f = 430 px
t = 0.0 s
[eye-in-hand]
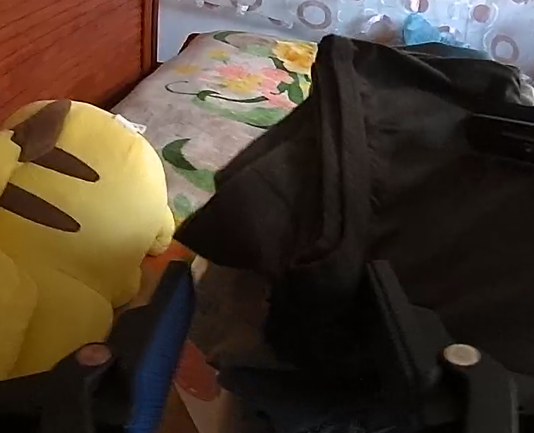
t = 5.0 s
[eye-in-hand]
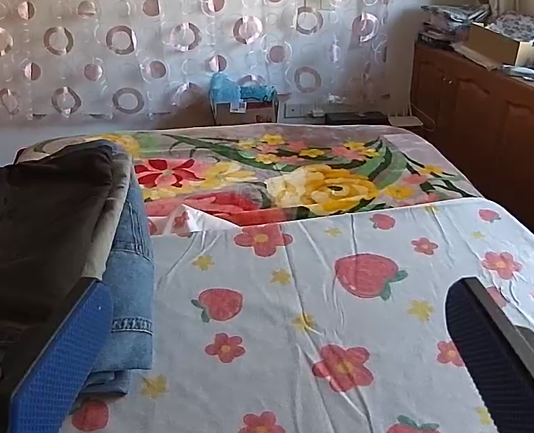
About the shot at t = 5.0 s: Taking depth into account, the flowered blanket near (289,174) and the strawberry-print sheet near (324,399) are 0.974m apart.
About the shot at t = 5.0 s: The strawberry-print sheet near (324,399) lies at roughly 0.345m from the camera.
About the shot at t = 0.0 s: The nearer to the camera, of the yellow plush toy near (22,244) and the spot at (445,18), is the yellow plush toy near (22,244).
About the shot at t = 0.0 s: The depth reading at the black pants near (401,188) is 0.158m.
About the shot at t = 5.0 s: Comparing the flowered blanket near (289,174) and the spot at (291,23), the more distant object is the spot at (291,23).
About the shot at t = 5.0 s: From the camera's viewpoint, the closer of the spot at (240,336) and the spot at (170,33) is the spot at (240,336).
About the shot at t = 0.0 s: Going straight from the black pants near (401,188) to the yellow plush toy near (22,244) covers 0.329m.
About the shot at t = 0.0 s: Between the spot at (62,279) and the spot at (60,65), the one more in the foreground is the spot at (62,279).
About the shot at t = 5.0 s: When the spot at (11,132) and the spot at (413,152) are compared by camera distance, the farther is the spot at (11,132).
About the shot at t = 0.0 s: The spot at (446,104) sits 0.211m from the camera.
